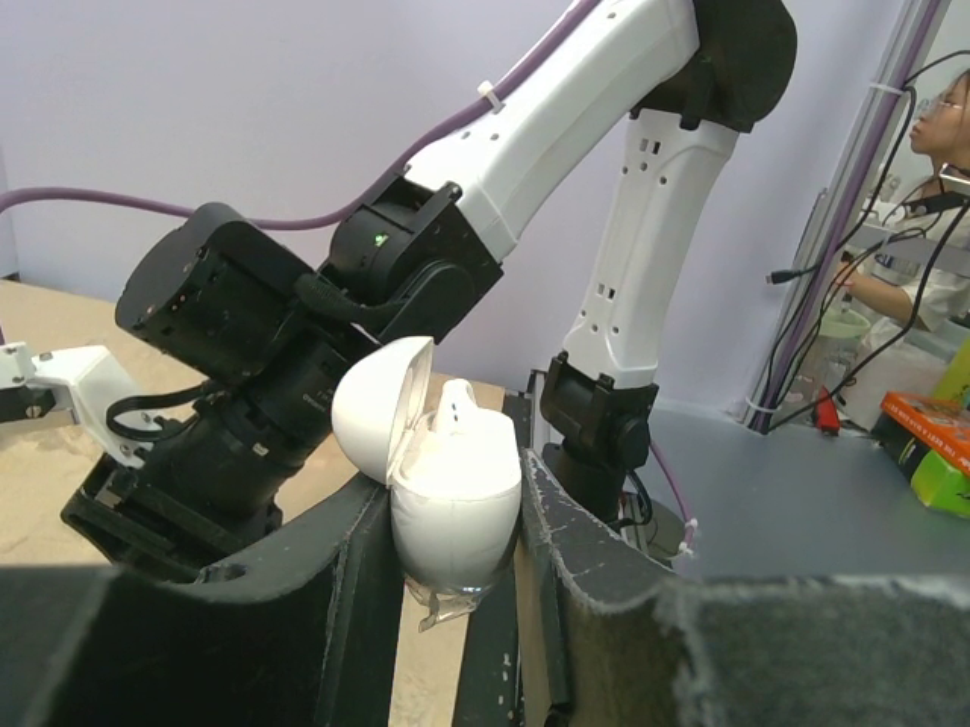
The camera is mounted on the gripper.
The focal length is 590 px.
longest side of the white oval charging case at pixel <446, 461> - 5 cm.
